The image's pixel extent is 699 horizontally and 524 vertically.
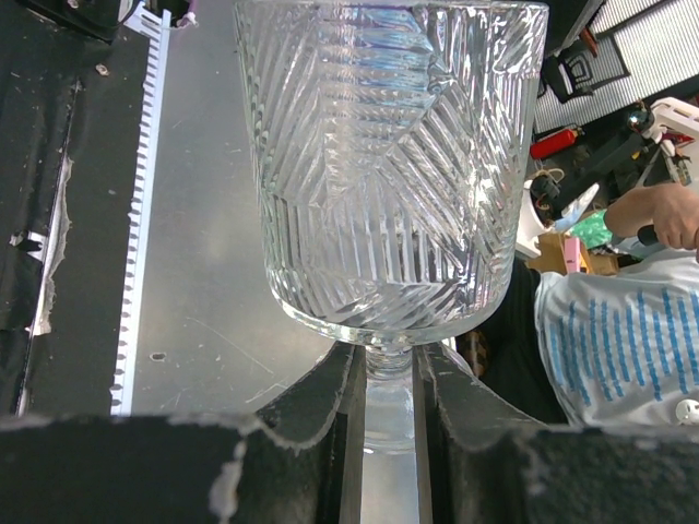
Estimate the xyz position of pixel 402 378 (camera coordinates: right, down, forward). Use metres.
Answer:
(0.014, 0.030, 0.119)

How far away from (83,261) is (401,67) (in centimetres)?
35.5

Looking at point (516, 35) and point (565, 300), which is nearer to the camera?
point (516, 35)

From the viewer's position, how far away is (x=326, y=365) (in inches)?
4.02

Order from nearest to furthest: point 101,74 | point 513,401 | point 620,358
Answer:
point 101,74
point 620,358
point 513,401

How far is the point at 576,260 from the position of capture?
2289 millimetres

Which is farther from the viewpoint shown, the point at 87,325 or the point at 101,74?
the point at 101,74

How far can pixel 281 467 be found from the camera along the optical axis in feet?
0.14

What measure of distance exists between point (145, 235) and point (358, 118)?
0.37m

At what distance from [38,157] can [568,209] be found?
84.9cm

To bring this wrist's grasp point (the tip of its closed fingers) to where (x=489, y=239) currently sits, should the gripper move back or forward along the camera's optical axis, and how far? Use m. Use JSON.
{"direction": "back", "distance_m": 0.047}

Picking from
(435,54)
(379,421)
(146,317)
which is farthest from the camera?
(146,317)

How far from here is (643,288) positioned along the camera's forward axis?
0.85 meters

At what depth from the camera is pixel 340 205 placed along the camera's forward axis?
0.09m

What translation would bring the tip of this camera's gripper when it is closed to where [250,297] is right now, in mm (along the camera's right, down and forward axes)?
(-107, 15, 318)

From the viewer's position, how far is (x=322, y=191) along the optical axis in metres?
0.09

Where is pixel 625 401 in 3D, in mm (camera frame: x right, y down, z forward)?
(510, 258, 824)

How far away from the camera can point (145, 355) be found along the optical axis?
0.38m

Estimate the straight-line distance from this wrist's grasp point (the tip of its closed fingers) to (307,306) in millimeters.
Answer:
47

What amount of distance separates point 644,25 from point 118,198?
417.0cm

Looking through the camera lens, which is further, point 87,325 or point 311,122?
point 87,325

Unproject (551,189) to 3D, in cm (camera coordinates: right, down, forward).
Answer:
(38.5, -13.9, 87.0)

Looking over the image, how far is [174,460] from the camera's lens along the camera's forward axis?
3.3 cm

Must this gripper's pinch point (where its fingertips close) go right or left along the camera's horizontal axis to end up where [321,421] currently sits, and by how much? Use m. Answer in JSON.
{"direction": "left", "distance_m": 0.017}

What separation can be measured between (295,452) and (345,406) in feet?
0.12

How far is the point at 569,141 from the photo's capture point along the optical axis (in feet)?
12.08

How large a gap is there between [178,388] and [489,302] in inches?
13.39
